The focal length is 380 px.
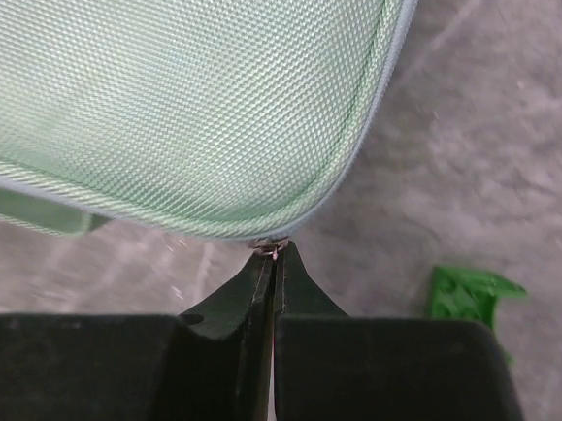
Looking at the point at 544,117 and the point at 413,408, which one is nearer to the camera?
the point at 413,408

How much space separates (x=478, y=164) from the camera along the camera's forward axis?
7.89 inches

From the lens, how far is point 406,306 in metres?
0.208

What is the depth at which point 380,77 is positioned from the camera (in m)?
0.106

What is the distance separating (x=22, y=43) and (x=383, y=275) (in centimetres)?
18.1

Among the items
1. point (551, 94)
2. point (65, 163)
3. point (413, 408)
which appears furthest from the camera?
point (551, 94)

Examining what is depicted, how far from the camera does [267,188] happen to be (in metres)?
0.108

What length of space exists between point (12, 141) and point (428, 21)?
19.1cm

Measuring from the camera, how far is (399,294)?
0.207m

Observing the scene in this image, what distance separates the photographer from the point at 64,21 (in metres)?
0.101

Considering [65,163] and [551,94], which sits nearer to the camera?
[65,163]

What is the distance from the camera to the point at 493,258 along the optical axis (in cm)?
20.6

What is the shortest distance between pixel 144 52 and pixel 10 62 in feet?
0.114

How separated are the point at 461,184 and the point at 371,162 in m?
0.051

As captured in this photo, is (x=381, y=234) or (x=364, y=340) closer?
(x=364, y=340)

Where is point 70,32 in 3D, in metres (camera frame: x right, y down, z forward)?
(-0.056, -0.047, 0.101)

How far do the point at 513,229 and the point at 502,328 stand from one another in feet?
0.184

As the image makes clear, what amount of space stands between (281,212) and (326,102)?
3.4cm

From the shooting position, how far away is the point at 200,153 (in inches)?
4.14

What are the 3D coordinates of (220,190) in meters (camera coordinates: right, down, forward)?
(-0.017, -0.006, 0.107)

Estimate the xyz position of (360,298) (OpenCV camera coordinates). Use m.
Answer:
(0.043, 0.048, 0.208)

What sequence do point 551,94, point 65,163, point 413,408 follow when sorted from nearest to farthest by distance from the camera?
point 413,408 → point 65,163 → point 551,94

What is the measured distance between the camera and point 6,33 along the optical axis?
0.101 m
